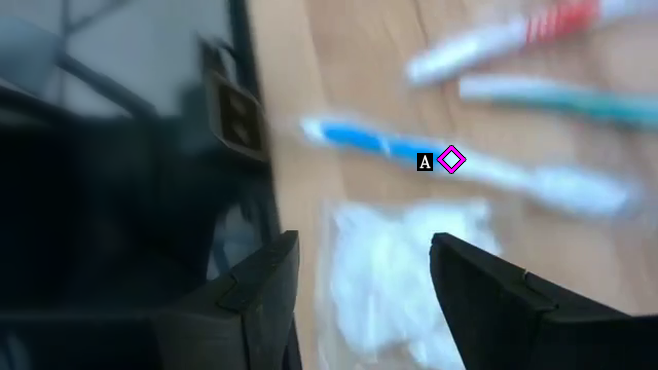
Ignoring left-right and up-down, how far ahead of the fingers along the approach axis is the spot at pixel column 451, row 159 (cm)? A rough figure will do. 6
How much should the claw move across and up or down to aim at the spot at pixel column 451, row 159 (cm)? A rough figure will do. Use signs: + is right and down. (5, -1)
